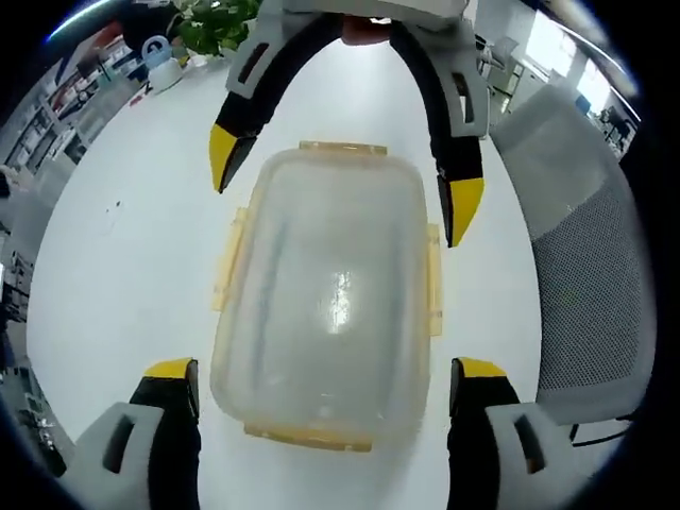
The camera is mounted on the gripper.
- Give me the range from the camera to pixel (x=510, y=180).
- Roughly 0.23m.
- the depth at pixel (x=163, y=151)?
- About 0.26m from the camera.
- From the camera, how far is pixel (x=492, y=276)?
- About 0.18m.
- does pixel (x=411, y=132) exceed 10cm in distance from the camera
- yep
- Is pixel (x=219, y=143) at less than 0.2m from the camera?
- yep
